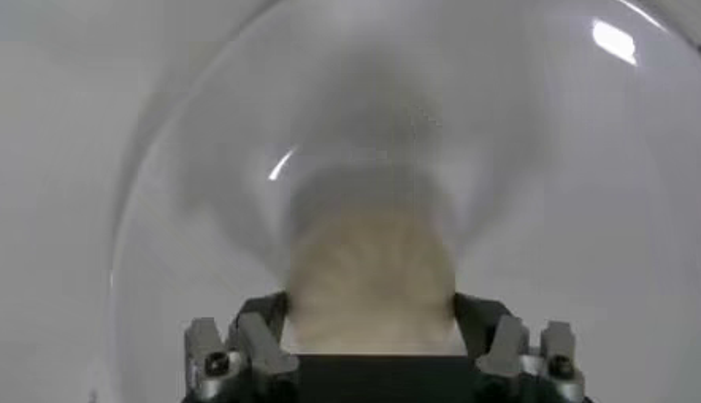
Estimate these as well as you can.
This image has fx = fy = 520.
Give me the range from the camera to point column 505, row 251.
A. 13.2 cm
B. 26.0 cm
B. 26.0 cm

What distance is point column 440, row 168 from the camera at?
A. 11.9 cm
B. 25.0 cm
B. 25.0 cm

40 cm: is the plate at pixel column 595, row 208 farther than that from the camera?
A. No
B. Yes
A. No

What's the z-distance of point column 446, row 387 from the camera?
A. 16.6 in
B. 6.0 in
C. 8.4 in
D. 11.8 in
B. 6.0 in

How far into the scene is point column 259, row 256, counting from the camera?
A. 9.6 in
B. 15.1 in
A. 9.6 in

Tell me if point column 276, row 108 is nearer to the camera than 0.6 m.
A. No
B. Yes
B. Yes

